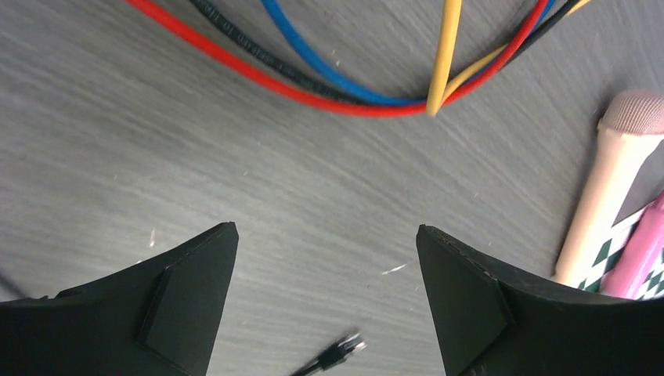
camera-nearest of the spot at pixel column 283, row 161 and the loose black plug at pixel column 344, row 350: spot at pixel column 283, row 161
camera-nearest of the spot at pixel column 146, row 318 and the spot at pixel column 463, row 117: spot at pixel column 146, row 318
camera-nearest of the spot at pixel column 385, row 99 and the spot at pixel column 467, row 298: spot at pixel column 467, row 298
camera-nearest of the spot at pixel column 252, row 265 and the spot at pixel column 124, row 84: spot at pixel column 124, row 84
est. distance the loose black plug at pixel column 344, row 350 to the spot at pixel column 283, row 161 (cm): 19
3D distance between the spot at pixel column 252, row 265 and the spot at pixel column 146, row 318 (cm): 15
